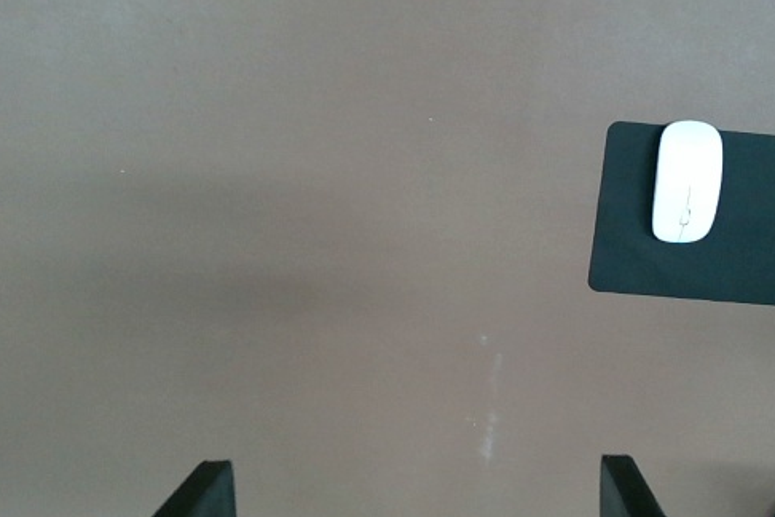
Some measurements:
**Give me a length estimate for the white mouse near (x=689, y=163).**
about 10.8 cm

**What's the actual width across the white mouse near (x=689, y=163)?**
about 5.8 cm

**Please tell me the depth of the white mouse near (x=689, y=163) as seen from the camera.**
about 55.1 cm

